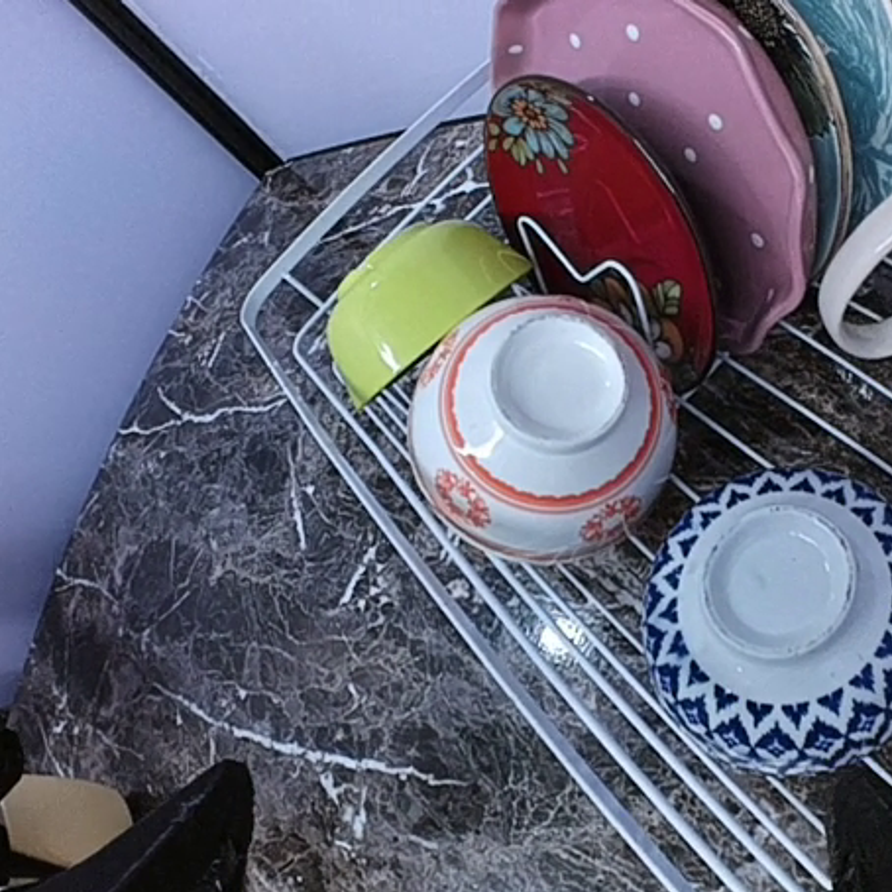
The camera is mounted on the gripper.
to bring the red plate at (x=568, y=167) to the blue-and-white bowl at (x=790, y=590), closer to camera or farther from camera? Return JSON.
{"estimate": "closer"}
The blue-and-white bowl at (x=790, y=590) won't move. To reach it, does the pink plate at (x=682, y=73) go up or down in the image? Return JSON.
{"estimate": "down"}
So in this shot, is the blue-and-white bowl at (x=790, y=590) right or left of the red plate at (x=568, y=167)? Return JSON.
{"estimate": "right"}
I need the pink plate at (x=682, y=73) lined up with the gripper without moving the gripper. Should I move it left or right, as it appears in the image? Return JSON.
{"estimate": "left"}
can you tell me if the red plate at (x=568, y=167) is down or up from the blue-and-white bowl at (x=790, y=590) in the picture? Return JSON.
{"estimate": "up"}
